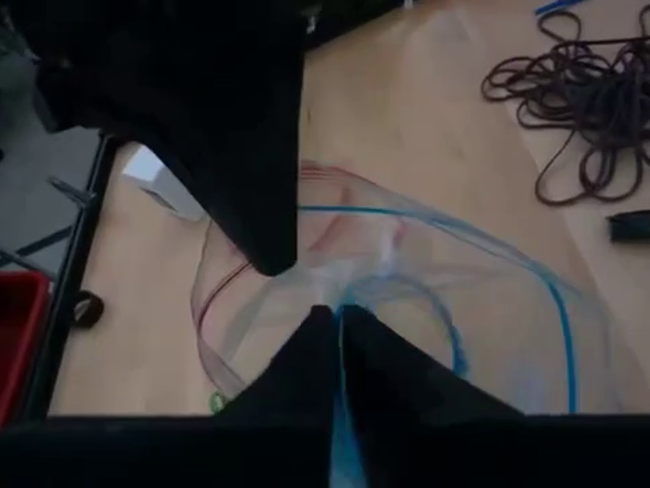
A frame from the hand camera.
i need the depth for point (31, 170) 240.9cm
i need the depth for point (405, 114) 40.7cm
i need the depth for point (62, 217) 198.1cm
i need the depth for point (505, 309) 28.1cm
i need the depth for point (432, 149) 37.2cm
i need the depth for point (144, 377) 37.6cm
